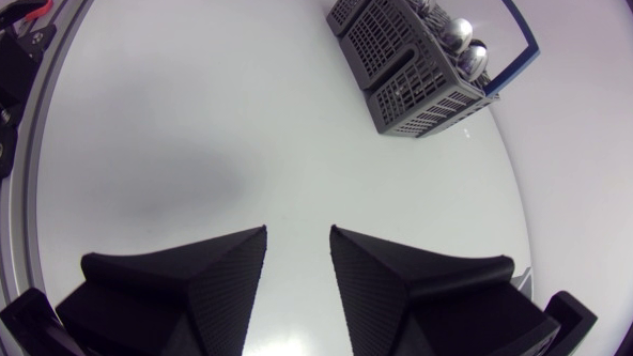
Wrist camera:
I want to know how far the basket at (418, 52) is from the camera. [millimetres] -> 203
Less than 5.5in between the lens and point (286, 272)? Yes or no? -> No.
